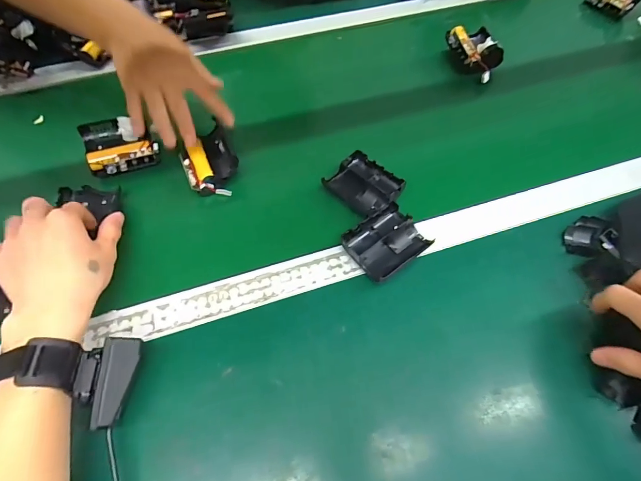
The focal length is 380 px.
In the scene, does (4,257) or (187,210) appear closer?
(4,257)

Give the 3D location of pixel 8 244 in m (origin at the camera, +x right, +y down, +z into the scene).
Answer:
(-0.269, 0.004, 0.333)

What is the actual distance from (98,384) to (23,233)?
0.149 meters

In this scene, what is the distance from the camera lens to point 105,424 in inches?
11.84

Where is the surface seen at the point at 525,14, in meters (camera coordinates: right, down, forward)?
(0.422, -0.464, 0.760)

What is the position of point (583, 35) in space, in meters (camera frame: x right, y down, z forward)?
(0.501, -0.391, 0.702)

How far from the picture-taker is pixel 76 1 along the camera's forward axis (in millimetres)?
457

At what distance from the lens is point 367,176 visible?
1.526ft

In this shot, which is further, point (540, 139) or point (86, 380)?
point (540, 139)

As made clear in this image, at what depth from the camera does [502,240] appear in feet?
1.369

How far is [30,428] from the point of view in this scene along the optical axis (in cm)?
26.0

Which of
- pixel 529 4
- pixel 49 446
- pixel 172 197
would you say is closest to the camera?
pixel 49 446

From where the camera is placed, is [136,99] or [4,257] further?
[136,99]

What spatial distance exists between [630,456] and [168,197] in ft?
1.805

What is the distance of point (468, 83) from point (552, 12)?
355 millimetres

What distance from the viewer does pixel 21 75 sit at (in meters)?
0.579

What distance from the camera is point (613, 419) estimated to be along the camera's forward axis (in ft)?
1.087

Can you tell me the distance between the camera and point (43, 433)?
26.3cm

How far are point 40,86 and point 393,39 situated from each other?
561mm

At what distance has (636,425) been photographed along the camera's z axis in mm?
325

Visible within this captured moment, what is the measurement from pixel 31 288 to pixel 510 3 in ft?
3.071

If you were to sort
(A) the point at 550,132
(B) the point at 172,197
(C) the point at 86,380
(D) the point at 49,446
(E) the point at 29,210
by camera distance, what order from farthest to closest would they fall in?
(A) the point at 550,132, (B) the point at 172,197, (E) the point at 29,210, (C) the point at 86,380, (D) the point at 49,446

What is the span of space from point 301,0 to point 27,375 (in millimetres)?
704
